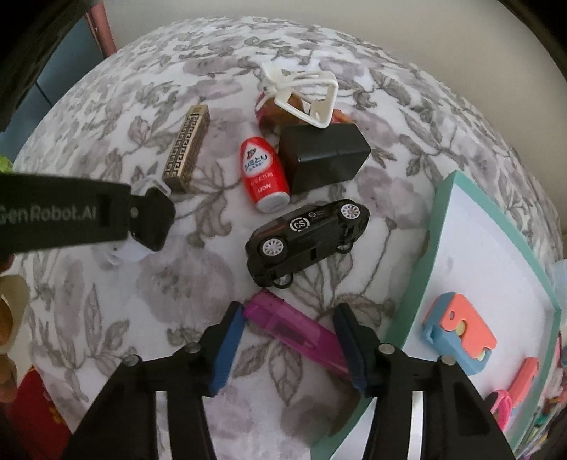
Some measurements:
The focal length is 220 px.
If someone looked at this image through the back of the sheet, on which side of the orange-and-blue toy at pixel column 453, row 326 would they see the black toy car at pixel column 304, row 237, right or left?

right

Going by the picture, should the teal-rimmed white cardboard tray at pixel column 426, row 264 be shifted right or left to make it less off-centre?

left

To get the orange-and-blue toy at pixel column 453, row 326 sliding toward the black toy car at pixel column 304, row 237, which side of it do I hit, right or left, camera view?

right

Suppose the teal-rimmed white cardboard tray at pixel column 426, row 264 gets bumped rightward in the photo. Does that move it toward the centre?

no

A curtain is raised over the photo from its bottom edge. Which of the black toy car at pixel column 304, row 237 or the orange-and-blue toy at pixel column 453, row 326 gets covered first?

the orange-and-blue toy

